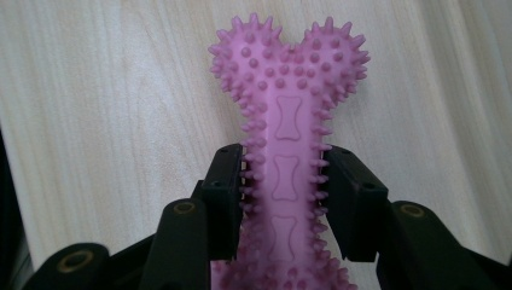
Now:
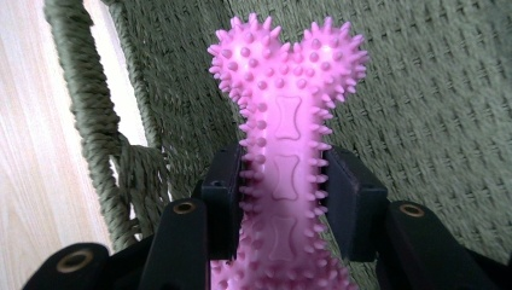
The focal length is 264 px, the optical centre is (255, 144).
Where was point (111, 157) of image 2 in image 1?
moved
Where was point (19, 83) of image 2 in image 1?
out of view
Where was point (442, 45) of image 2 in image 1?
out of view
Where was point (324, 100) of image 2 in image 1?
moved
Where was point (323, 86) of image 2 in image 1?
moved
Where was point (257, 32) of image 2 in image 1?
moved
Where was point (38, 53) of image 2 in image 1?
out of view
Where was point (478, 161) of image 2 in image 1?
out of view
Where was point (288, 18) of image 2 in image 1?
out of view
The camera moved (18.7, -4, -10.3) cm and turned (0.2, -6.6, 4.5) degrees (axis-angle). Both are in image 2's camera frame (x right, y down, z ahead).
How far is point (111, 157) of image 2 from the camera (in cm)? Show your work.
Match in image 1: it moved, so can't triangulate
Depth by eye ≈ 9.3 cm
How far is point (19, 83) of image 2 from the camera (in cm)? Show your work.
Match in image 1: out of view, so can't triangulate
Depth by eye ≈ 22.8 cm
